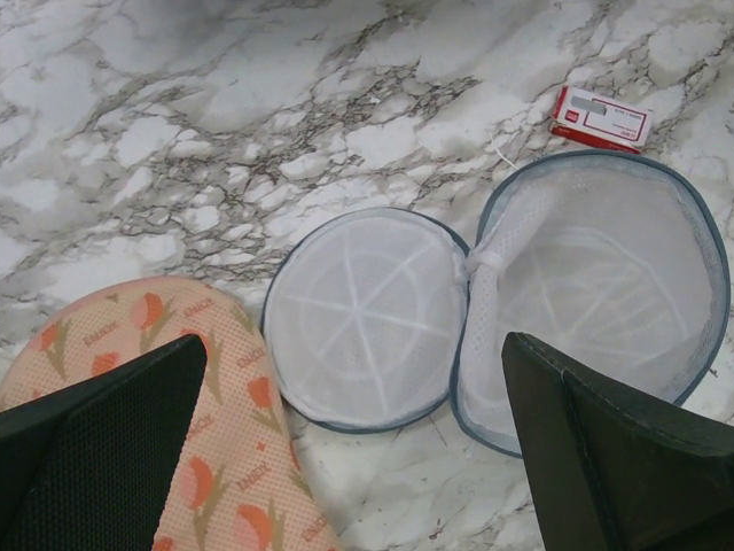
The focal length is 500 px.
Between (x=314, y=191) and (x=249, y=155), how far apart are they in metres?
0.066

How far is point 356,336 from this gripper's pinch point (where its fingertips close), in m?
0.183

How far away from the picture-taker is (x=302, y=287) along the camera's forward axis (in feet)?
1.187

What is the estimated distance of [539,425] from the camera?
0.387 feet

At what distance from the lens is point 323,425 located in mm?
334

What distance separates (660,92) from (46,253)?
520mm

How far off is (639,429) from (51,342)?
356 millimetres

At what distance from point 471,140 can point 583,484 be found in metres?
0.347

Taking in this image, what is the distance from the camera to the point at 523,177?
30.1cm

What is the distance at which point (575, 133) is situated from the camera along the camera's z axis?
387mm

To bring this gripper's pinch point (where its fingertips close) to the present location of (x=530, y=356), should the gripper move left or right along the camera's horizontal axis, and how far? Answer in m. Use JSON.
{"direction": "right", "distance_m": 0.046}

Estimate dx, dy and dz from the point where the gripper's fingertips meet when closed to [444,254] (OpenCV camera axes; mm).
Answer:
(56, -35, 184)

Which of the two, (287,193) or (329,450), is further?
(287,193)

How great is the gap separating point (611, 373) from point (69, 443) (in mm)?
341

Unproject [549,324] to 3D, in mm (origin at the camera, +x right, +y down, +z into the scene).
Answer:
(131, 35, 352)

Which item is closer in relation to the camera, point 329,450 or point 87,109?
point 329,450

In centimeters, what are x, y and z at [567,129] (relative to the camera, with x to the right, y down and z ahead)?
(15.7, -11.5, 38.7)

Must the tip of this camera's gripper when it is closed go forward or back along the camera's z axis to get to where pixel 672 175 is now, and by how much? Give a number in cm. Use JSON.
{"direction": "forward", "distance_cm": 9.3}

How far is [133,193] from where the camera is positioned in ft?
1.373

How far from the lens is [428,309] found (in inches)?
12.66

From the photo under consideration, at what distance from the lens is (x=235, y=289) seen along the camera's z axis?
0.386 m

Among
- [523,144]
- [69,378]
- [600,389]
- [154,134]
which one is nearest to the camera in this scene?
[600,389]

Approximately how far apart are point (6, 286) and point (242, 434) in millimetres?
247

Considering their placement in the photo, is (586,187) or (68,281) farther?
(68,281)

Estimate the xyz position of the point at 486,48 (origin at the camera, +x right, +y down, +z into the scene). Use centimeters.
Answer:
(10.4, -19.6, 42.8)

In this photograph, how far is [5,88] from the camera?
0.462 m

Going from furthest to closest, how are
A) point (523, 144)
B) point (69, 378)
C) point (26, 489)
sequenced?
point (523, 144)
point (69, 378)
point (26, 489)
